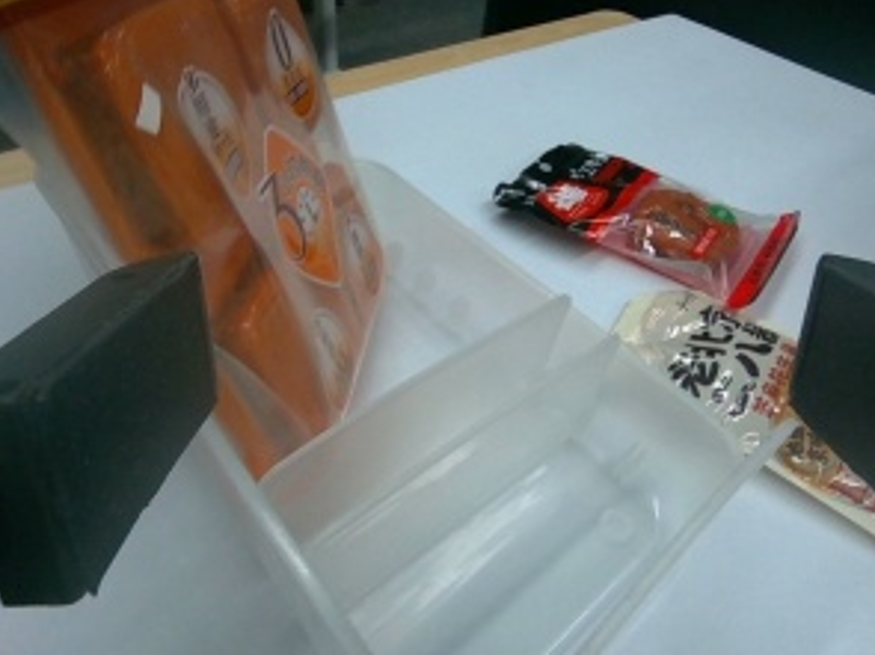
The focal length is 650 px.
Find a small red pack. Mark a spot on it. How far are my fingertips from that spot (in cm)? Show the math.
Where the fingertips would meet: pixel (519, 311), depth ~ 11.2 cm
Small red pack: pixel (713, 247), depth ~ 34.2 cm
Ahead = object depth - fingertip depth = 34.2 - 11.2 = 23.0 cm
Right of the fingertips ~ 12.3 cm
Down from the fingertips ~ -3.0 cm
Total distance = sqrt(ahead**2 + right**2 + down**2) = sqrt(23.0**2 + 12.3**2 + (-3.0)**2) = 26.3 cm
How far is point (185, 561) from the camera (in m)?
0.217
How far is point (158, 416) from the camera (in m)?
0.076
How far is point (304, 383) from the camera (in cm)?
19.5
